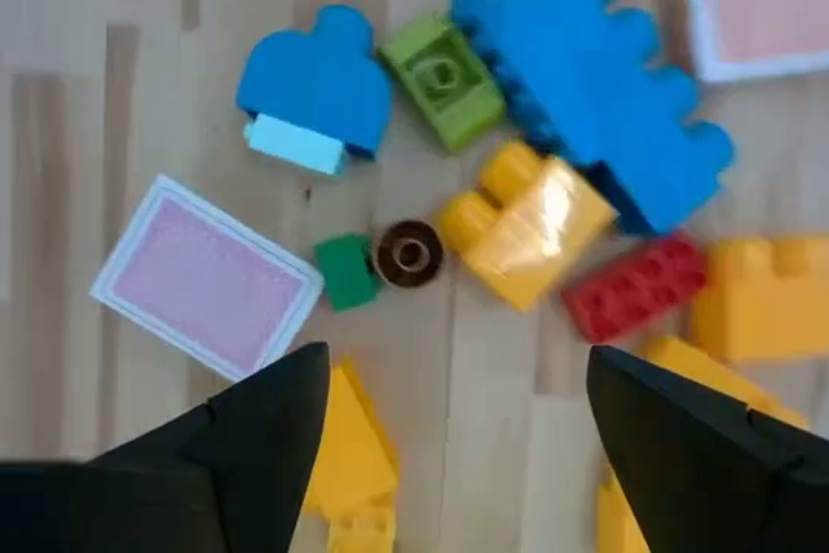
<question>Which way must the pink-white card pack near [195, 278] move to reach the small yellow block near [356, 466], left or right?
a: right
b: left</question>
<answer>a</answer>
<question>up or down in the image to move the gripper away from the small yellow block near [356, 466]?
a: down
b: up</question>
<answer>b</answer>
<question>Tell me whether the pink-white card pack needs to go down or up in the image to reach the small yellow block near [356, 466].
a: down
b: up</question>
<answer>a</answer>
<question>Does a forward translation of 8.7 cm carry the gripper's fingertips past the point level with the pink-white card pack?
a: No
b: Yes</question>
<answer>a</answer>
